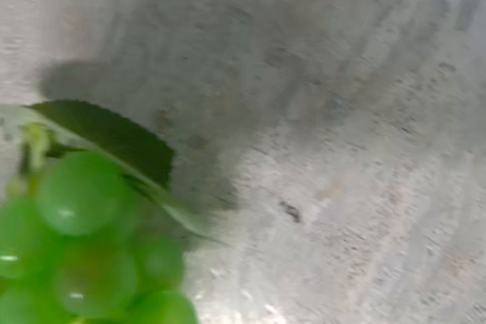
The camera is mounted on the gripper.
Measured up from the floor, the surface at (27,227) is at 51 millimetres.
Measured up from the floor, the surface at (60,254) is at 51 millimetres.
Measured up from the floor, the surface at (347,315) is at 0 millimetres.
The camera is 167 millimetres above the floor.
